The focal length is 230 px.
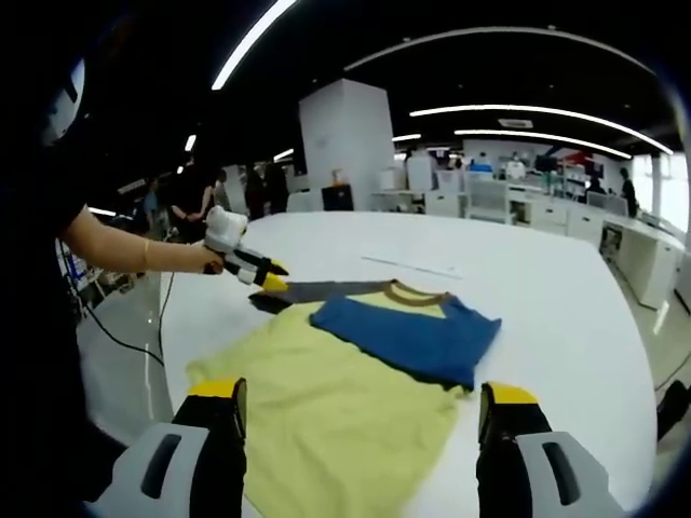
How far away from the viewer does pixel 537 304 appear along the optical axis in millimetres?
336

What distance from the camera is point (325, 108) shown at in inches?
100.85

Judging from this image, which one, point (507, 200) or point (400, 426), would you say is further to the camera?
point (507, 200)

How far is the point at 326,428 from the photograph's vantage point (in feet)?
0.669

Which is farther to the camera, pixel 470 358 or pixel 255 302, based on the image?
pixel 255 302

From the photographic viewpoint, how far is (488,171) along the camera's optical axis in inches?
84.58

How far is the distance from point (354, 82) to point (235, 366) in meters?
3.526

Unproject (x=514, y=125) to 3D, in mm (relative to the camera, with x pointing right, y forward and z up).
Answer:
(4155, 4006, 3990)

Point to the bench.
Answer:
(561, 302)

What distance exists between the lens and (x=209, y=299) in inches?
20.72

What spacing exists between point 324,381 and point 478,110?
6.548m

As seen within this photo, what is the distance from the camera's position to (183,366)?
0.974ft

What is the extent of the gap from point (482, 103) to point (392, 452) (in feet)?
17.427

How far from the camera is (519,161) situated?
14.437 feet

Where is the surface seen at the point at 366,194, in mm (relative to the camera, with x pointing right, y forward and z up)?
(127, 3041, 1129)

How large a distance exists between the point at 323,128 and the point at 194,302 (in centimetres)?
309.0

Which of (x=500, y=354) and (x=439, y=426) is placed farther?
(x=500, y=354)

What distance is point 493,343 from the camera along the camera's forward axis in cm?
28.2
